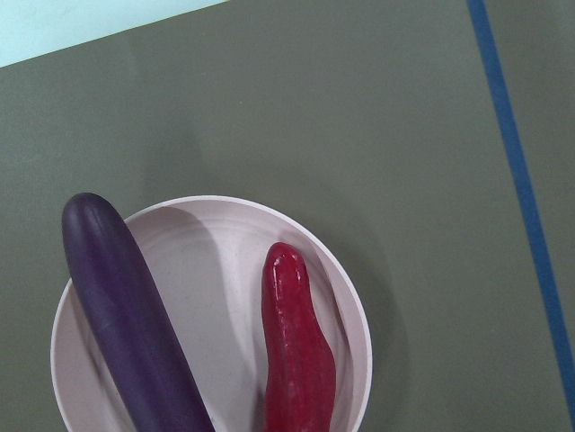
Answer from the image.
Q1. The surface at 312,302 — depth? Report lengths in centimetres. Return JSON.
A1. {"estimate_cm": 26.7}

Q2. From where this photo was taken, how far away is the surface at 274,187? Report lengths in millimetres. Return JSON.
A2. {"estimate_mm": 286}

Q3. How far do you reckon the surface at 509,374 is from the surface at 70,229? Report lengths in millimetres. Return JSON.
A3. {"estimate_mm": 270}

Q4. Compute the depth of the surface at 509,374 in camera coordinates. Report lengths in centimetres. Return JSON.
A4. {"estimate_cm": 27.1}

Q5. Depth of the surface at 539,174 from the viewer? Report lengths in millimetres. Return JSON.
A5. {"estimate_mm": 272}

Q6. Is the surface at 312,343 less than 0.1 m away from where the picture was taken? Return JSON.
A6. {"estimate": false}

